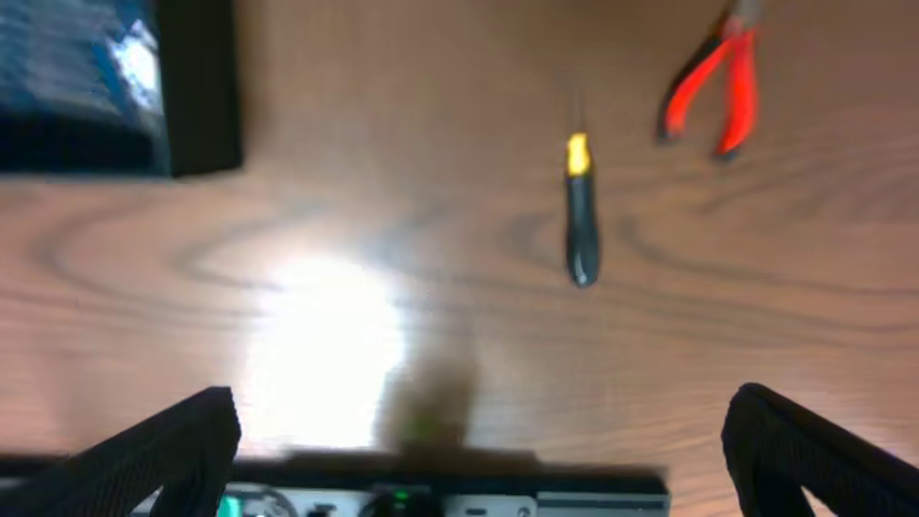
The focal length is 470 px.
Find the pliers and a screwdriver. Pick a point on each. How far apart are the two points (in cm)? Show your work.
Pliers: at (728, 43), depth ≈ 28.5 cm
Screwdriver: at (582, 236), depth ≈ 30.4 cm
Gap across the image ≈ 14.6 cm
Depth gap = 30.4 - 28.5 = 1.9 cm
Straight-line distance = sqrt(gap across the image^2 + depth gap^2) = sqrt(14.6^2 + 1.9^2) = 14.7 cm
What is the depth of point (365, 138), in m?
0.305
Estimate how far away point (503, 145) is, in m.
0.307
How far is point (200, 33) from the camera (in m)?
0.255
